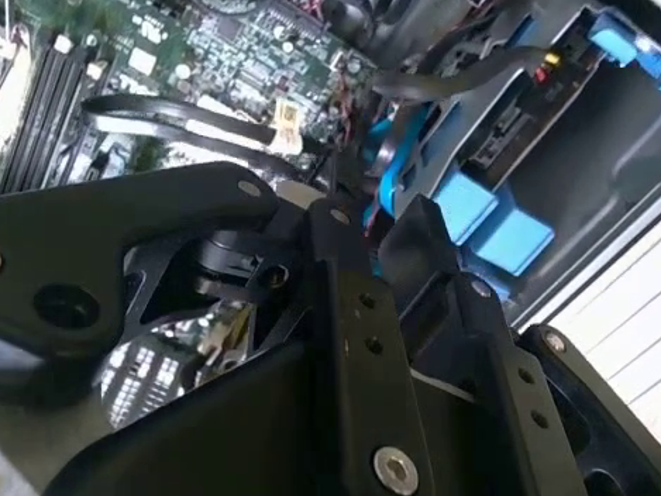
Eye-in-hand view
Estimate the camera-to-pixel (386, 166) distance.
9.7 in
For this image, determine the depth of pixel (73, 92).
12.9 in
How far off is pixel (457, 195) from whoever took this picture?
8.5 in
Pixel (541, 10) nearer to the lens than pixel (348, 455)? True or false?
false
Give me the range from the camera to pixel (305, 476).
2.7 in
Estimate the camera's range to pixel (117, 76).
13.3 in
